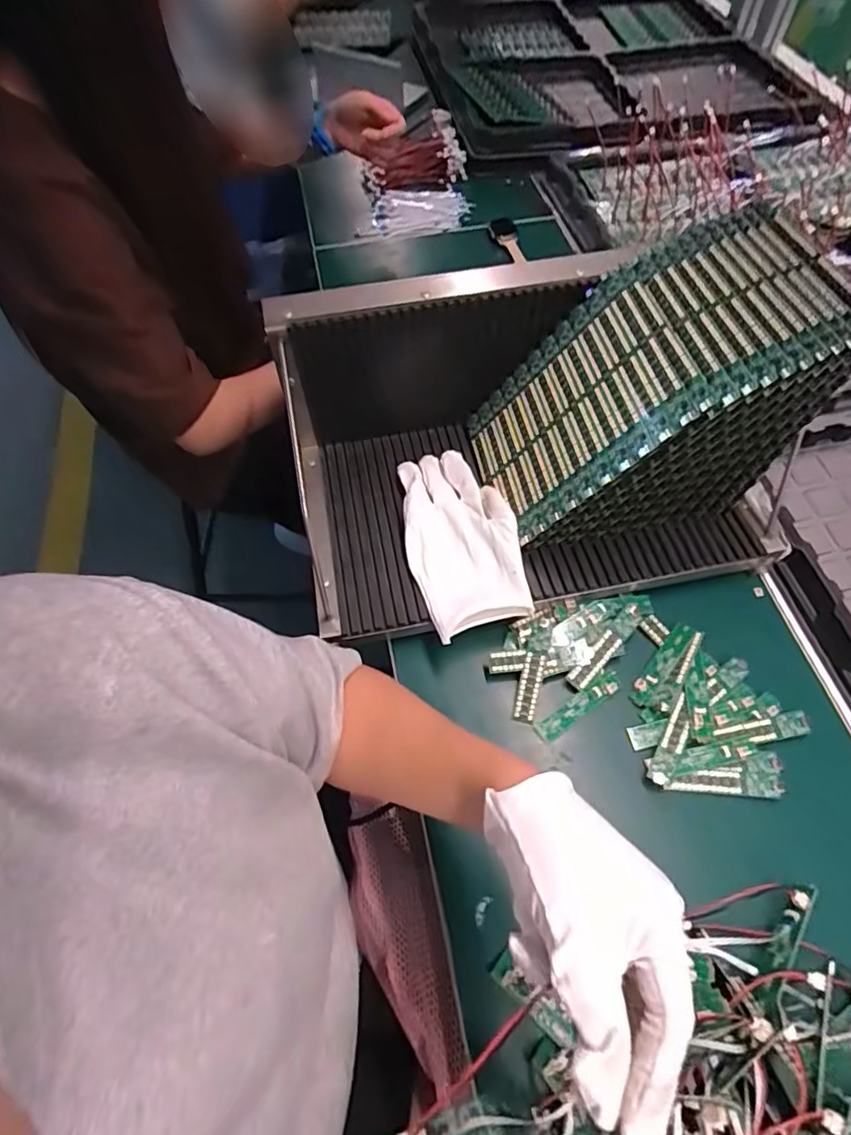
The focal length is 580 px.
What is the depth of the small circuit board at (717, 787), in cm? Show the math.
Opposite edges: (671, 780), (784, 790)
True span ≈ 8.5 cm
Apparent span = √((784 − 671)² + (790 − 780)²) = 113 px
Depth = focal length × true span ÷ apparent span = 580 × 8.5 ÷ 113 = 43.6 cm
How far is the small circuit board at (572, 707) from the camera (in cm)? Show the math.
Opposite edges: (538, 736), (617, 677)
True span ≈ 8.0 cm
Apparent span = √((617 − 538)² + (736 − 677)²) = 99 px
Depth = focal length × true span ÷ apparent span = 580 × 8.0 ÷ 99 = 46.9 cm
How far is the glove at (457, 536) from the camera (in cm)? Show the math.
Opposite edges: (432, 455), (485, 624)
True span ≈ 15.6 cm
Apparent span = √((485 − 432)² + (624 − 455)²) = 177 px
Depth = focal length × true span ÷ apparent span = 580 × 15.6 ÷ 177 = 51.1 cm
